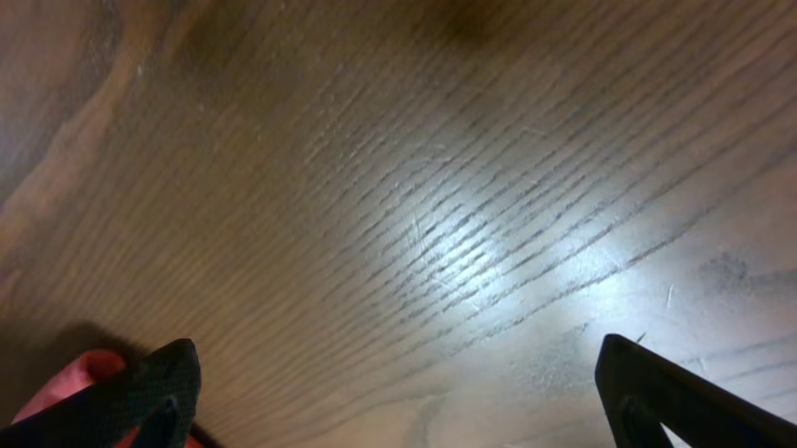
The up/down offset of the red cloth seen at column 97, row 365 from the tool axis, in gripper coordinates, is 8.4 cm down.
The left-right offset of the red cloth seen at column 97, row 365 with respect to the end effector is 15.6 cm to the left.
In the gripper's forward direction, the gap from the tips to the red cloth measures 8.6 cm.
